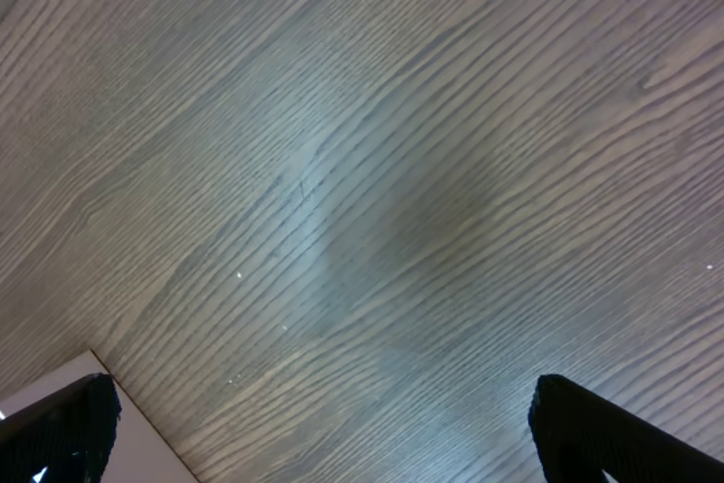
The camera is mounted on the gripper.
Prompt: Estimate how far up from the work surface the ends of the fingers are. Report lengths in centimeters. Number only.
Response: 25.9

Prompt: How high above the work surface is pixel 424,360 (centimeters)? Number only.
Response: 0.0

